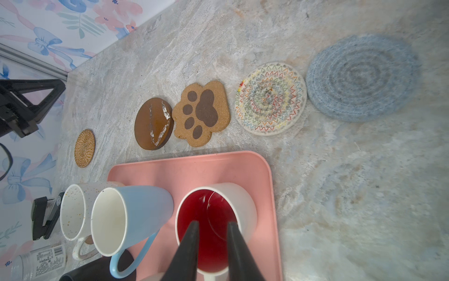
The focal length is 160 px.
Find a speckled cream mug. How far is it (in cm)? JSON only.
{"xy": [72, 201], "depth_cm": 31.3}
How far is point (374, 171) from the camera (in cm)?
18.0
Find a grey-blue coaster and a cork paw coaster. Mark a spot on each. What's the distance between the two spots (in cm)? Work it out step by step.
Grey-blue coaster: pixel (362, 77), depth ≈ 19.3 cm
Cork paw coaster: pixel (201, 116), depth ≈ 29.9 cm
Offset across the image ≈ 20.8 cm
Depth offset = 29.9 − 19.3 = 10.6 cm
Straight-line distance = √(offset across the image² + depth offset²) = √(20.8² + 10.6²) = 23.3 cm
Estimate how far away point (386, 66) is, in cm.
18.4
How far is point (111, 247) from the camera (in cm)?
21.9
